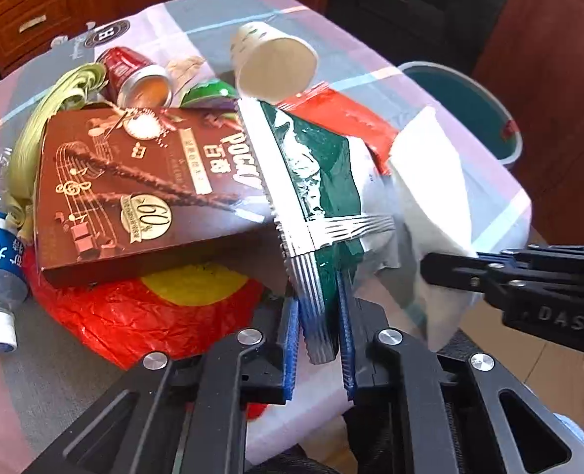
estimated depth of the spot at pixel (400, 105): 0.276 m
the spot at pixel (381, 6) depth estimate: 0.705 m
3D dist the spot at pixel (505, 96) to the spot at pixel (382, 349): 0.811 m
